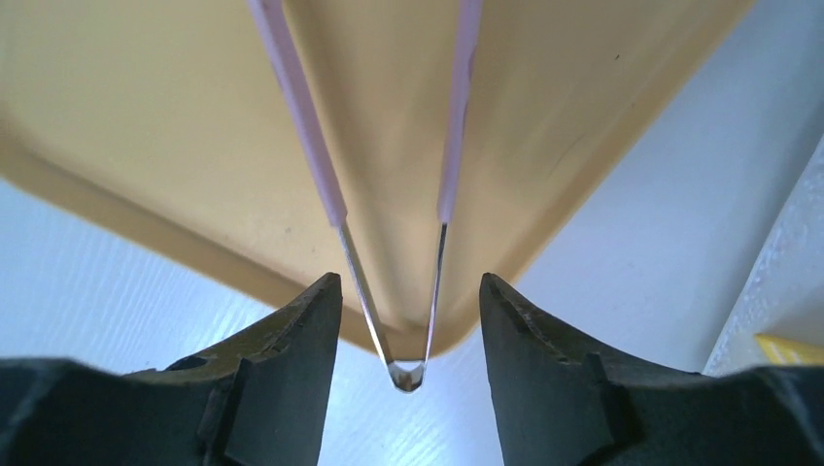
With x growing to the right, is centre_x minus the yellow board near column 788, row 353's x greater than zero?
no
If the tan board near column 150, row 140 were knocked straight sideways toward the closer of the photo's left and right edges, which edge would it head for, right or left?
left
